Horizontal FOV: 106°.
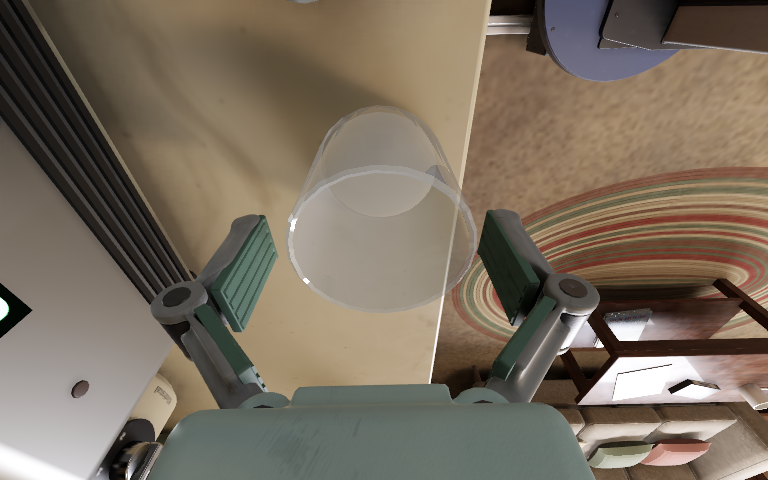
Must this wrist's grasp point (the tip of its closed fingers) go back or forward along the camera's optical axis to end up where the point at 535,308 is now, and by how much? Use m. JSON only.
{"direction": "back", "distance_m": 0.050}

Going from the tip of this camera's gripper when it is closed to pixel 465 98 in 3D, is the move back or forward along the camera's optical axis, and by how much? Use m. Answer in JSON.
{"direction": "forward", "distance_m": 0.029}

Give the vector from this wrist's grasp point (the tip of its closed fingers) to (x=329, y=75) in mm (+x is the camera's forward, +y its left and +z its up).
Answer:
(21, 26, 85)

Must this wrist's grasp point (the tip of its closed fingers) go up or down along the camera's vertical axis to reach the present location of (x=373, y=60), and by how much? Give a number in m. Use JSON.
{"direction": "up", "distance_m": 0.091}

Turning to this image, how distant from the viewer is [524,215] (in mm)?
1308

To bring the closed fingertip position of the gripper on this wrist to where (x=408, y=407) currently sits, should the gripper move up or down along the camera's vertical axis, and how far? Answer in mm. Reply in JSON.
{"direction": "down", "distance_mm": 34}

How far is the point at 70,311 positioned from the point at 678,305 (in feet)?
6.977

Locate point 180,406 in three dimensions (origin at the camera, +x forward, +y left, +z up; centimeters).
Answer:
(40.3, 27.9, -22.9)

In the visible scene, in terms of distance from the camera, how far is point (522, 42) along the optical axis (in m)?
0.910

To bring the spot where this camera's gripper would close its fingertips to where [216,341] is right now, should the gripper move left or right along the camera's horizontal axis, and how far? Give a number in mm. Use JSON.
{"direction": "left", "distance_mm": 42}

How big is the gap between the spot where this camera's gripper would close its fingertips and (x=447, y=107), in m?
0.089

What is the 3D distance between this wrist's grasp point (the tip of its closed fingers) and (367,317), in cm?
17.0

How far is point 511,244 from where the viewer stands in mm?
109

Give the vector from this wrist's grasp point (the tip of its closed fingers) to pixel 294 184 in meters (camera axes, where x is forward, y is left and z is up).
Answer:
(0.061, 0.057, 0.034)

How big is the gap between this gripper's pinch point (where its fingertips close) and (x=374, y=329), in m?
0.188

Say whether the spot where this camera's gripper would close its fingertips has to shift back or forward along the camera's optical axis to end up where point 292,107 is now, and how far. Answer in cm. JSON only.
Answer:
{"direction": "forward", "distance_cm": 3.1}

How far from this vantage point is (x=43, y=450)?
128 millimetres

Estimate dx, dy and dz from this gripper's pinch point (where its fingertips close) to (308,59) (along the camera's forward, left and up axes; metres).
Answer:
(0.017, 0.036, 0.091)

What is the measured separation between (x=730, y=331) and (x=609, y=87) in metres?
2.028

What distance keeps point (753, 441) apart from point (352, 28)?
114.79 inches
